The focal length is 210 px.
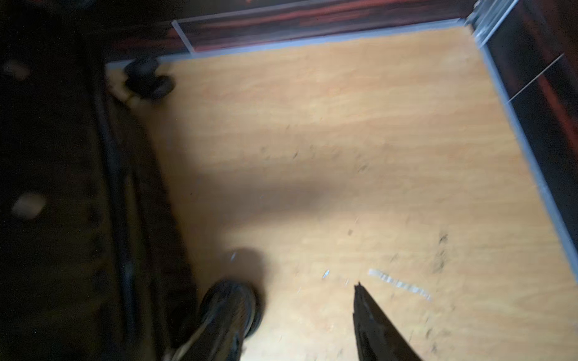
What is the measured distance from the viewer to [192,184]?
0.289 meters

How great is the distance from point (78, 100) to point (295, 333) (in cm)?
28.5

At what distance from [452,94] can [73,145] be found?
0.435m

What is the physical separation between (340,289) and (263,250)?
96 mm

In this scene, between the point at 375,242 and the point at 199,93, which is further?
the point at 199,93

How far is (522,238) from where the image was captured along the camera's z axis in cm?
22.9

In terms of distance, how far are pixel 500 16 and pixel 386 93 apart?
22.0 cm

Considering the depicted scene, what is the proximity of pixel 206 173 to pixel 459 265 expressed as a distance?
1.058 ft

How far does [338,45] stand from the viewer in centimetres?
35.4

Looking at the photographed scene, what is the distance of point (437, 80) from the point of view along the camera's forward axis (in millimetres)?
311

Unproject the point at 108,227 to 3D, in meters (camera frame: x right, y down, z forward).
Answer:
(-0.142, 0.034, 0.164)

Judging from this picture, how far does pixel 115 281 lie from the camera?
15.6 cm

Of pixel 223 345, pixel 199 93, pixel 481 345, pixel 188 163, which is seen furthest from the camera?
pixel 199 93

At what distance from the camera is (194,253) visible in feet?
0.839

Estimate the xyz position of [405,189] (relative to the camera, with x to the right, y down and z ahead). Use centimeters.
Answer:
(14.5, 1.1, 25.8)

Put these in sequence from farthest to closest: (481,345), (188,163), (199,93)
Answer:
(199,93), (188,163), (481,345)

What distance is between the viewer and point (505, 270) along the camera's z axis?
0.721ft

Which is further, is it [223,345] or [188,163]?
[188,163]

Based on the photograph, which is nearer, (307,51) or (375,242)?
(375,242)

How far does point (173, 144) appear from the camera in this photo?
1.031 ft

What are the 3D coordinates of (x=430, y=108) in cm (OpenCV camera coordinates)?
(20.1, -9.6, 29.6)

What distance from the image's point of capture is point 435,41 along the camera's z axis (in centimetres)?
33.7

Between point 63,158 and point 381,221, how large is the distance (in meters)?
0.296
